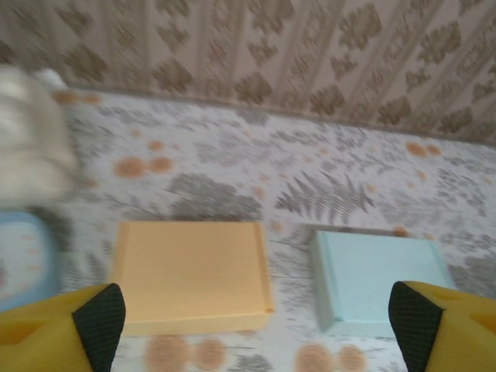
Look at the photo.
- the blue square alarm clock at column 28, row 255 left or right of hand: left
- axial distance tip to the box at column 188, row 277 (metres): 0.154
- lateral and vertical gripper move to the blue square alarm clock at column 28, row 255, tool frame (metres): left by 0.210, down by 0.108
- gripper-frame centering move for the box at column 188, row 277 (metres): left by 0.062, down by 0.134
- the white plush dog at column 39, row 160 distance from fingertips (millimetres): 300
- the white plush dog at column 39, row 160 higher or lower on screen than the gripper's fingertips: higher
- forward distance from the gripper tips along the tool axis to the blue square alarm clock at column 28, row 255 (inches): 6.0
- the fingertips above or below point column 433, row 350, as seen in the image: above
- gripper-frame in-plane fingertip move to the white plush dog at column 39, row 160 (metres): left by 0.213, down by 0.035
